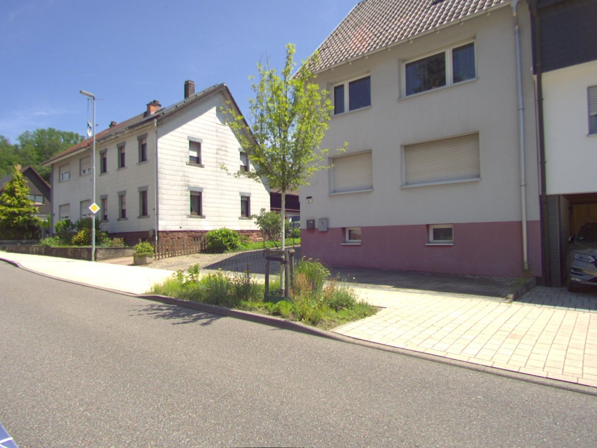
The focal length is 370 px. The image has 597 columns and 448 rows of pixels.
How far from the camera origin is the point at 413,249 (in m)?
11.6

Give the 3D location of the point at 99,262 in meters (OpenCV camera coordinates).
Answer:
(-9.78, 1.82, 17.64)

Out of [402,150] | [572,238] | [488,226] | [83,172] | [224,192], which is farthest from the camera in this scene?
[83,172]

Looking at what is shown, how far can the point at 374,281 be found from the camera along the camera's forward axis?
10312 millimetres

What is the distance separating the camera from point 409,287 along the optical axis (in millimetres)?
9166

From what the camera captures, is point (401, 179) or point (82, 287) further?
point (401, 179)

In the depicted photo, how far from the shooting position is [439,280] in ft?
32.5

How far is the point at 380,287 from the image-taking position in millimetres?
9199

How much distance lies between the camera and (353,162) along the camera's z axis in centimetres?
1311

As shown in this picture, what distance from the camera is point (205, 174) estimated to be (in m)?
22.7

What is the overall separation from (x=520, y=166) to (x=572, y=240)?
6.84 ft

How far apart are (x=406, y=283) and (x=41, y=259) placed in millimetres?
19839

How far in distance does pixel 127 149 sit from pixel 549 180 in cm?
2101

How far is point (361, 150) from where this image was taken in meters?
12.7

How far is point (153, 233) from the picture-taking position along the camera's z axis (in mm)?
20071

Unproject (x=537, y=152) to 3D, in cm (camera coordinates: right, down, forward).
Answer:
(596, -175, 980)

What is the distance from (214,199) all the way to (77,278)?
1230 cm

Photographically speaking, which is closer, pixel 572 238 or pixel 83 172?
pixel 572 238

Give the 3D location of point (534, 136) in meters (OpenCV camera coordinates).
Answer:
(5.91, -2.14, 9.86)

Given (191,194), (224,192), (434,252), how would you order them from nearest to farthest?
(434,252)
(191,194)
(224,192)

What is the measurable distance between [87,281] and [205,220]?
1199 centimetres

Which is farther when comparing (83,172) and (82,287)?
(83,172)

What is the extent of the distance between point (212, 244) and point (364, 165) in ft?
29.6
